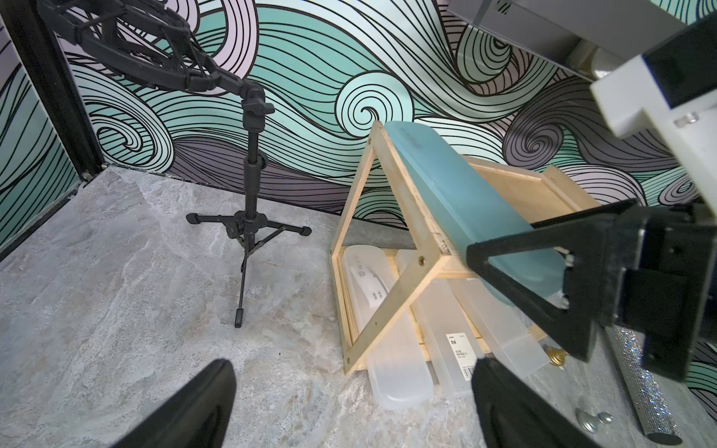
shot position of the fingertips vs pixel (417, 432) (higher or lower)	higher
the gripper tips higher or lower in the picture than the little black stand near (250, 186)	lower
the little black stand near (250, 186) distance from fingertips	25 centimeters
